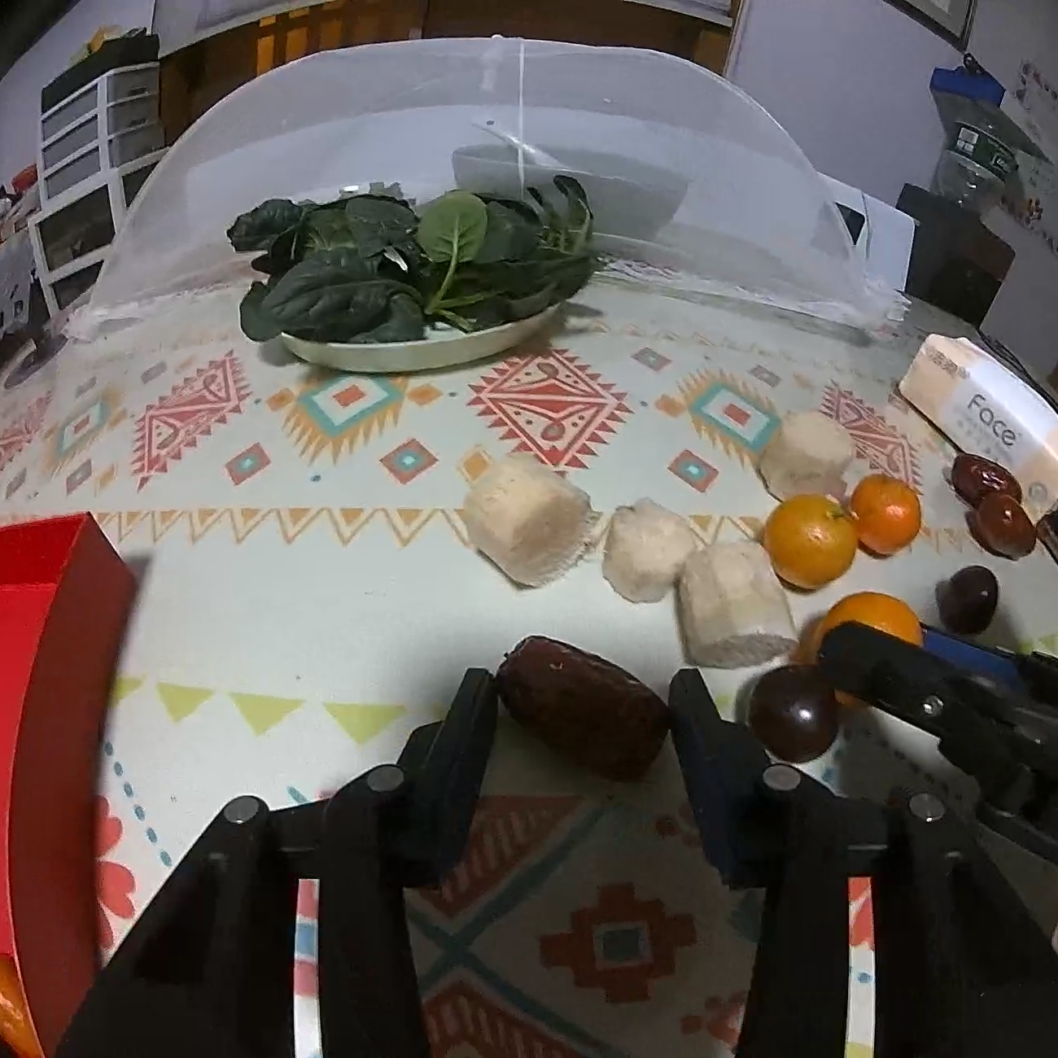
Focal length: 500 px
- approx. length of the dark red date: 4.3 centimeters.
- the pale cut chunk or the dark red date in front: The dark red date.
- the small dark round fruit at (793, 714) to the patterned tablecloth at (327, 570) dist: 14.4 centimeters.
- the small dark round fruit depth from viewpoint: 11.7 centimeters.
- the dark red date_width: 2.6 centimeters.
